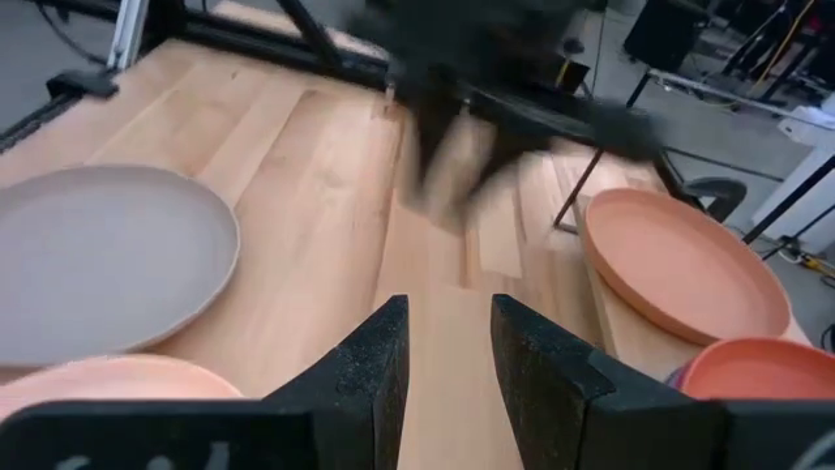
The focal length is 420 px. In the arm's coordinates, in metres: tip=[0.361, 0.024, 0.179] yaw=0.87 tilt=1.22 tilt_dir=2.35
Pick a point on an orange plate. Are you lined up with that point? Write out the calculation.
Orange plate: at (673, 263)
Spot straight below the gripper: below the picture
Gap right in the picture ≈ 0.277 m
Gap up in the picture ≈ 0.214 m
Picture right, in the arm's axes = (cos(yaw), sin(yaw)) = (cos(0.87), sin(0.87)) = (0.645, 0.764)
Picture up, in the arm's axes = (-sin(yaw), cos(yaw)) = (-0.764, 0.645)
Move = gap right * picture right + gap up * picture up = 0.277 * (0.645, 0.764) + 0.214 * (-0.764, 0.645) = (0.015, 0.350) m
Goal = tip + move = (0.361, 0.024) + (0.015, 0.350) = (0.376, 0.374) m
Length of the move = sqrt(0.015^2 + 0.350^2) = 0.350 m
Lined up (within 0.02 m)? 0.350 >= 0.02, so no
